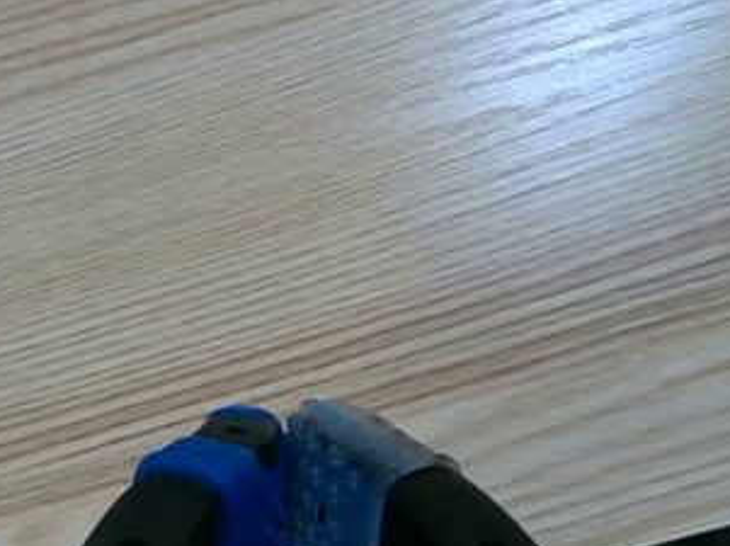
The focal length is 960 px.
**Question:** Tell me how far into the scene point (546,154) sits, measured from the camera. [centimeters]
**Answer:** The depth is 19.5 centimeters.

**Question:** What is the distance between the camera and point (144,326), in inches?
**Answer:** 7.3 inches or so.

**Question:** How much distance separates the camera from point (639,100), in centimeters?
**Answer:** 19.9 centimeters from the camera.

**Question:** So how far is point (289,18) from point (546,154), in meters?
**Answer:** I'd say 0.059 meters.

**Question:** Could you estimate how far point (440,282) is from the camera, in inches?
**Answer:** 7.4 inches, roughly.

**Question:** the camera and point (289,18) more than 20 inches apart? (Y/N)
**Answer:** N.

